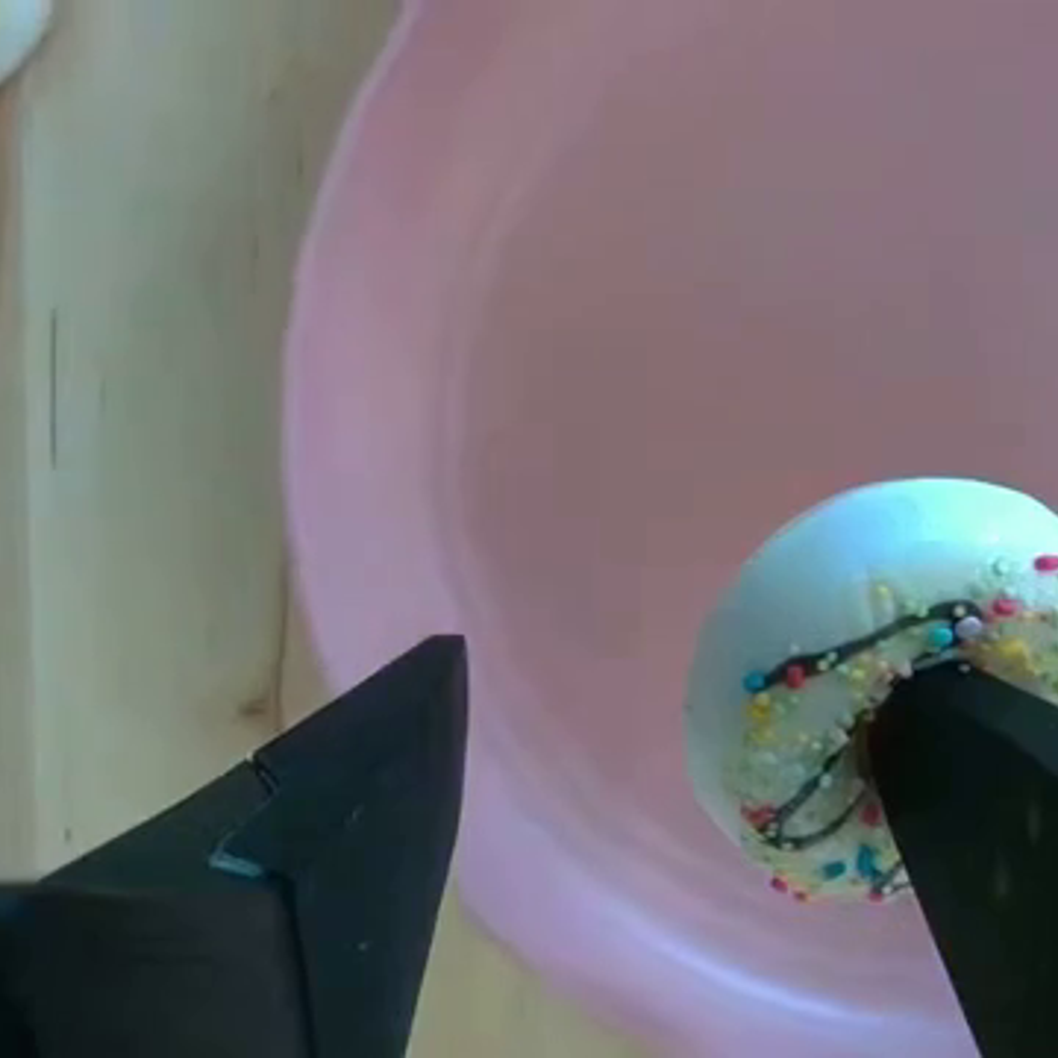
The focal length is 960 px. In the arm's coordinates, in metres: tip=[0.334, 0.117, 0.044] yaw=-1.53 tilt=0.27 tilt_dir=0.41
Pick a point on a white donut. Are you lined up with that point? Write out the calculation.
White donut: at (930, 571)
Going straight down, the gripper lands at: (685, 691)
Offset right in the picture ≈ 0.024 m
Offset up in the picture ≈ 0.017 m
Picture right, in the arm's axes = (cos(yaw), sin(yaw)) = (cos(-1.53), sin(-1.53)) = (0.041, -0.999)
Picture up, in the arm's axes = (-sin(yaw), cos(yaw)) = (0.999, 0.041)
Move = offset right * picture right + offset up * picture up = 0.024 * (0.041, -0.999) + 0.017 * (0.999, 0.041) = (0.018, -0.023) m
Target = tip + move = (0.334, 0.117) + (0.018, -0.023) = (0.352, 0.094) m
Length of the move = sqrt(0.018^2 + (-0.023)^2) = 0.029 m
Lined up (within 0.02 m)? 0.029 >= 0.02, so no
